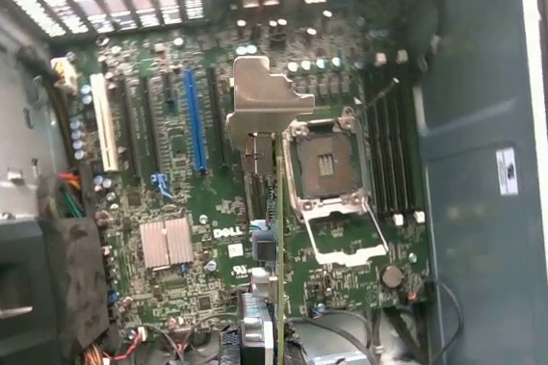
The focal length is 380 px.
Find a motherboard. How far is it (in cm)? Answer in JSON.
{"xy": [178, 200], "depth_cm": 35.3}
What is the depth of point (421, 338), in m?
0.381
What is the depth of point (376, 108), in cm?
35.4
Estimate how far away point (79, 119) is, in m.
0.345
